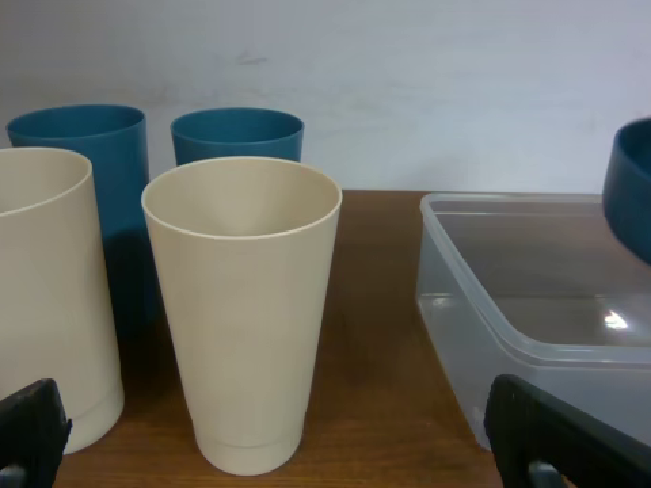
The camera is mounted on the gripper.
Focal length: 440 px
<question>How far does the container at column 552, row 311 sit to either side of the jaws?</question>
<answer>About 247 mm right.</answer>
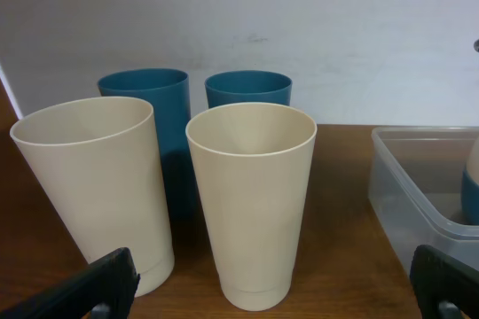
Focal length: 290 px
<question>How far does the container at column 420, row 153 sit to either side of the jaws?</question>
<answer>About 192 mm right.</answer>
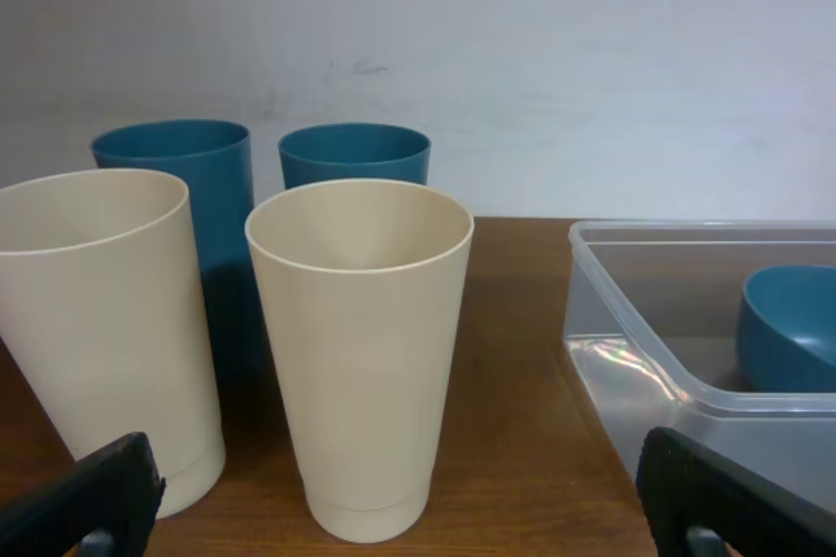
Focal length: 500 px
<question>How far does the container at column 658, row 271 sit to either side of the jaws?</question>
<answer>About 196 mm right.</answer>
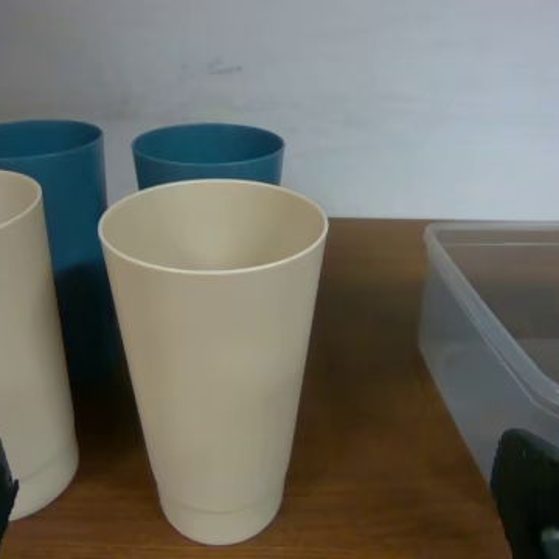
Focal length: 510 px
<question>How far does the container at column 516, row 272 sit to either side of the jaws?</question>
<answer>About 198 mm right.</answer>
